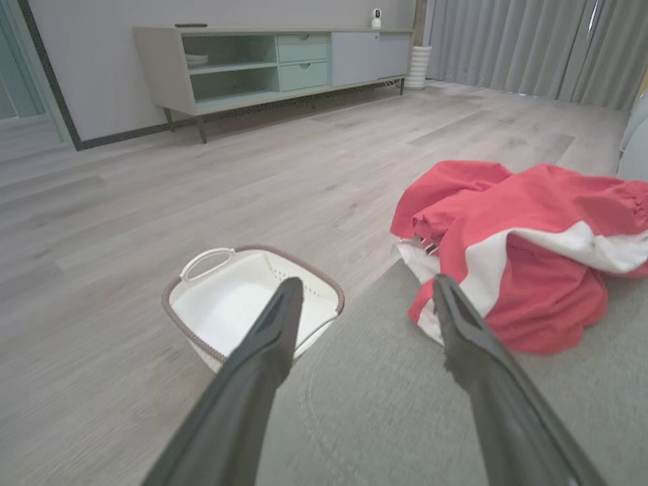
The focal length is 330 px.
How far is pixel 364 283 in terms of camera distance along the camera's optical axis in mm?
846

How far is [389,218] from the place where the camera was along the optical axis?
1.120 m

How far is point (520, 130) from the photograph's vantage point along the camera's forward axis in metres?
2.028

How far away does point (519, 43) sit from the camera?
3027mm

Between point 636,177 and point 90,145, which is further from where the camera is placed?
point 90,145

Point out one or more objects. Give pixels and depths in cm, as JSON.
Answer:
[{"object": "low green-grey cabinet", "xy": [272, 61], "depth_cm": 193.5}]

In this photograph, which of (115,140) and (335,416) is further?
(115,140)

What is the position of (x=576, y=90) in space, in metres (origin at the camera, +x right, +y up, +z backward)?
(2.383, 1.461, -2.857)

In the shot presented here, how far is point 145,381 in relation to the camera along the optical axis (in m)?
0.646

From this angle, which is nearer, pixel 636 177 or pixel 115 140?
pixel 636 177

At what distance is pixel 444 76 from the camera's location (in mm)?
3638

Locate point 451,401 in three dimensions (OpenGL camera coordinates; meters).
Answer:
(0.081, -0.102, -0.197)

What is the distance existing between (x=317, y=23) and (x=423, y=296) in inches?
105.88

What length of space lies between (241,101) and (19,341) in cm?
149.2

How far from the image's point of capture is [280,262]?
68.9 centimetres

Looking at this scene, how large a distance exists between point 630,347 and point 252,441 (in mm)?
272

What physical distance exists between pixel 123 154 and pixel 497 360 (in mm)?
1945

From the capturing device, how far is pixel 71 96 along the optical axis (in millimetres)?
1652
